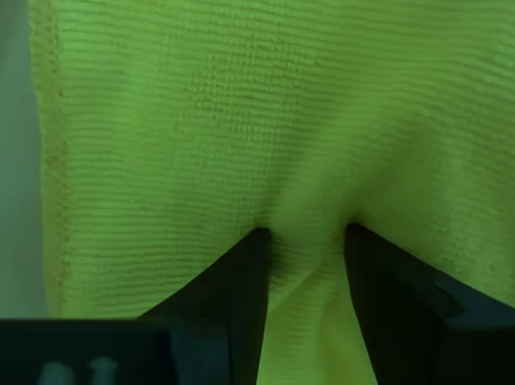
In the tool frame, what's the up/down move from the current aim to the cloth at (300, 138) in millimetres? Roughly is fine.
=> up by 31
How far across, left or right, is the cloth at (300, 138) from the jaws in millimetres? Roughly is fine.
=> left by 2
